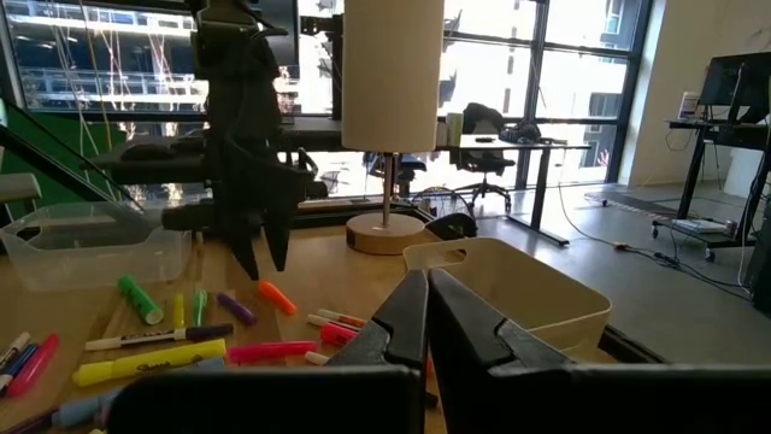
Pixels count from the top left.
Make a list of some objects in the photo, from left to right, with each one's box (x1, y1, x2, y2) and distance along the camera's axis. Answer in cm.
1. clear plastic container: [0, 203, 192, 292], 59.5 cm
2. pink marker: [8, 334, 59, 397], 35.0 cm
3. blue marker: [52, 357, 225, 429], 29.3 cm
4. yellow highlighter: [72, 339, 226, 387], 33.7 cm
5. green marker: [118, 275, 164, 326], 43.4 cm
6. yellow highlighter: [173, 293, 184, 328], 44.4 cm
7. green marker: [194, 289, 207, 327], 47.3 cm
8. purple marker: [217, 292, 257, 326], 44.8 cm
9. pink marker: [228, 341, 317, 364], 38.2 cm
10. table lamp: [342, 0, 443, 254], 55.7 cm
11. beige plastic bin: [404, 237, 612, 354], 40.0 cm
12. black office chair: [449, 102, 516, 213], 275.0 cm

